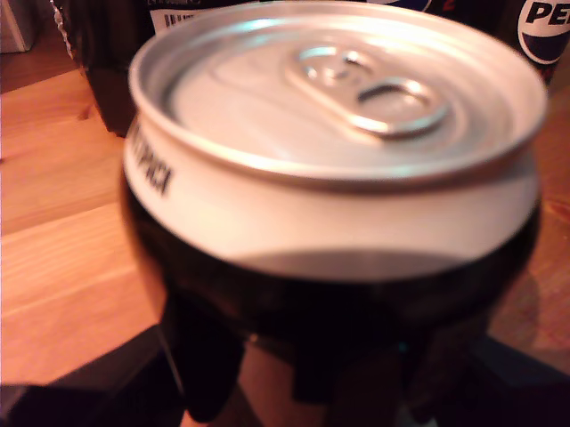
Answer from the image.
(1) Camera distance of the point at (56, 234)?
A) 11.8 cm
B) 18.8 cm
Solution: B
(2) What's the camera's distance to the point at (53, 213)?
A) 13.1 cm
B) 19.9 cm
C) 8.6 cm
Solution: B
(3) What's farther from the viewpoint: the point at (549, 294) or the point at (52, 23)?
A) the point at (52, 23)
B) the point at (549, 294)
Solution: A
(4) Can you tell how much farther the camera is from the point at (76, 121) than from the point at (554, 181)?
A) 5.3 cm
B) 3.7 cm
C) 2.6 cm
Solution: B
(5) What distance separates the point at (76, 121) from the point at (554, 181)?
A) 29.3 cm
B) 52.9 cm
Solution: A
